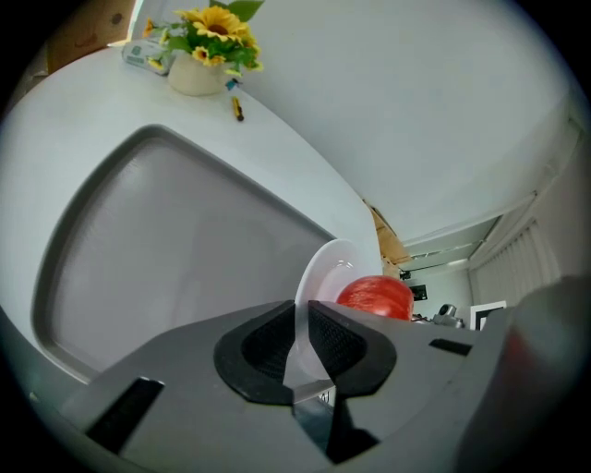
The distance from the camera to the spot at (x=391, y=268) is 1688 mm.
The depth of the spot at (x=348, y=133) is 447 mm.
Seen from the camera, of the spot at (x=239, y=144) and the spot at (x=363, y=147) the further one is the spot at (x=363, y=147).
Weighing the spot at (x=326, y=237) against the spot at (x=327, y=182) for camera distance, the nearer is the spot at (x=326, y=237).
